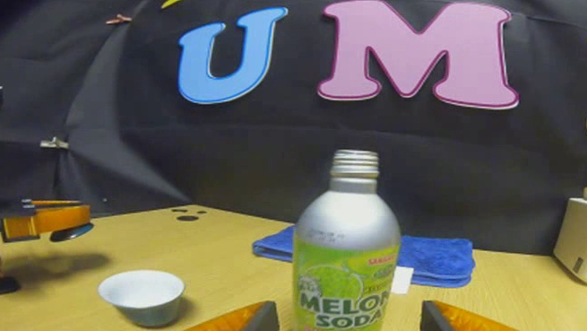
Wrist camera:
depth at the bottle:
13.4 centimeters.
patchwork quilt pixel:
Patchwork quilt not found.
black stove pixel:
Not visible.
